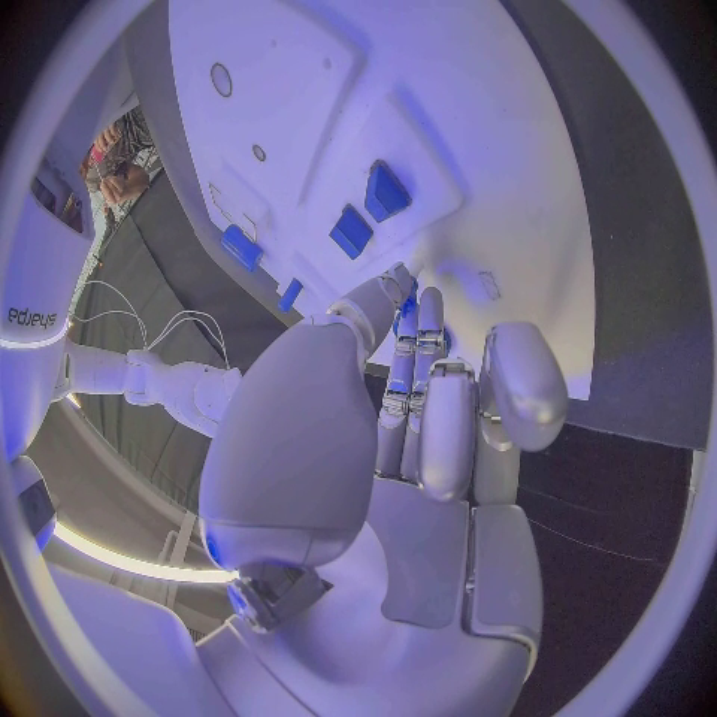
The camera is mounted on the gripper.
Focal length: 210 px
When you look at this picture and think about how far things are from the camera, which would you say is nearer, point (x=498, y=274) or point (x=296, y=214)? Tell me briefly.
Answer: That would be point (x=498, y=274).
Depth reading at point (x=499, y=274)? No need to be exact. Tell me briefly.
Answer: 10 centimeters, roughly.
camera to point (x=501, y=236) distance pls
No need to be exact. Tell me briefly.
Answer: Maybe 8 centimeters.
How far back from the lens is point (x=389, y=194)? No need to be exact. Tell me briefly.
Answer: Maybe 8 centimeters.
